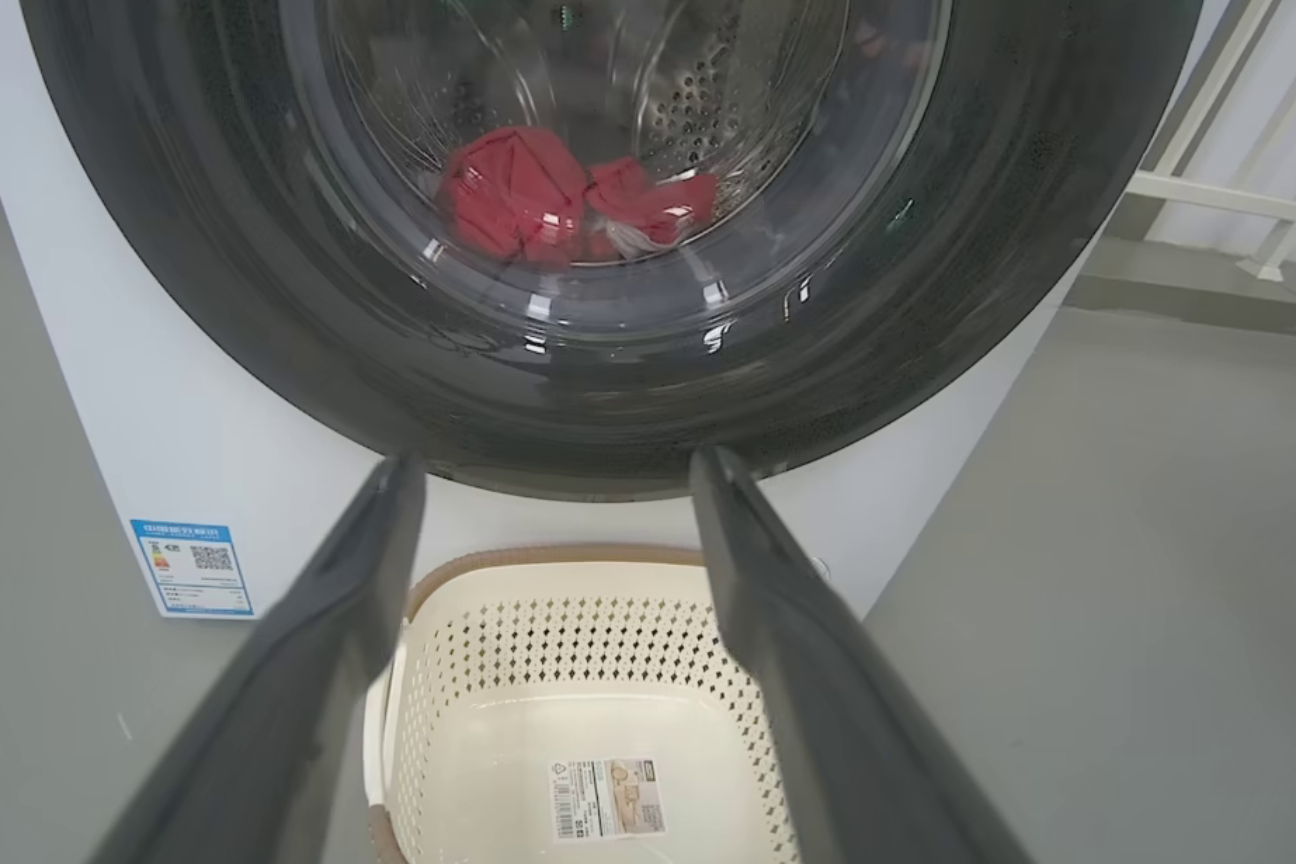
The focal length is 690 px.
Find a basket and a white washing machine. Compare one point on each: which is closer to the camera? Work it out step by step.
Basket: pixel (565, 722), depth ≈ 50.7 cm
White washing machine: pixel (546, 172), depth ≈ 43.4 cm
Compare the depths: 43.4 < 50.7
Closer: white washing machine
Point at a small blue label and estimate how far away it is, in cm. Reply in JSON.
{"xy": [191, 554], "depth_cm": 49.9}
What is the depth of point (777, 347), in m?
0.37
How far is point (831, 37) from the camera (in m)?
0.34
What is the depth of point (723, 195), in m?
0.43
